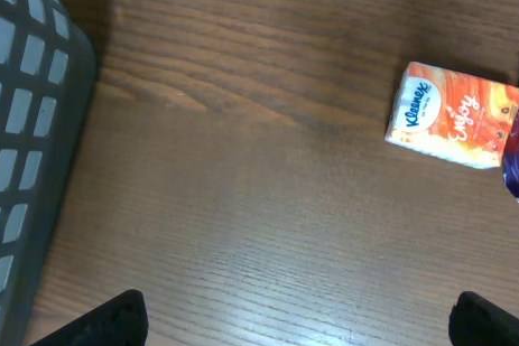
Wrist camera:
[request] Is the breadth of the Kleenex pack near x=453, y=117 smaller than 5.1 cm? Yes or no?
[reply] No
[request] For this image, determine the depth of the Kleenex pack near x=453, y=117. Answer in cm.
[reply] 23.0 cm
